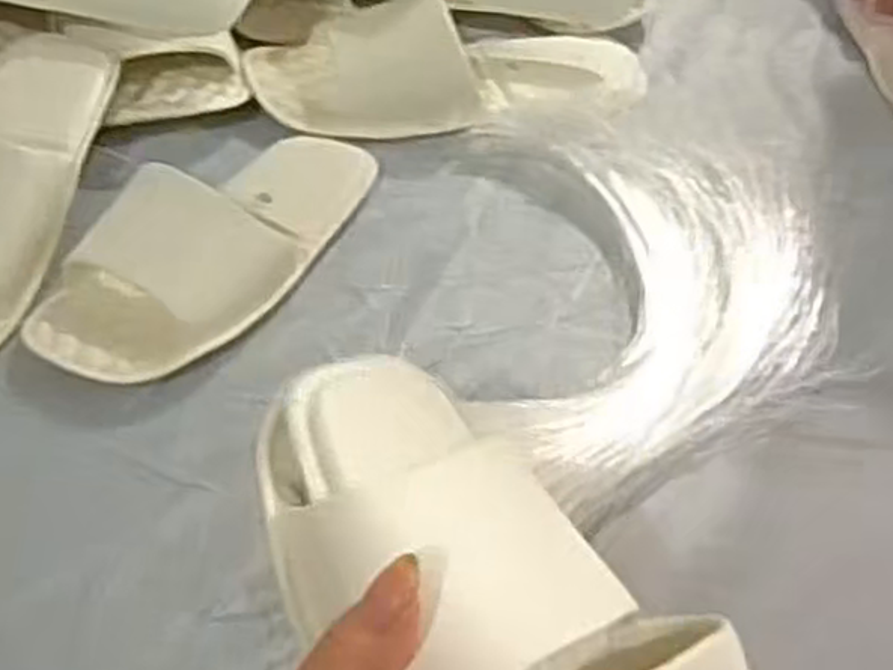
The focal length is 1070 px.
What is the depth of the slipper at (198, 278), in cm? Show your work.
Edge pixels: (300, 138), (93, 383)
Physical size parallel to the image plane ≈ 17.5 cm
Size in pixels = sqrt((300 - 93)^2 + (383 - 138)^2) = 321 px
Distance from the camera = focal length * physical size / size in pixels = 1070 * 17.5 / 321 = 58.3 cm
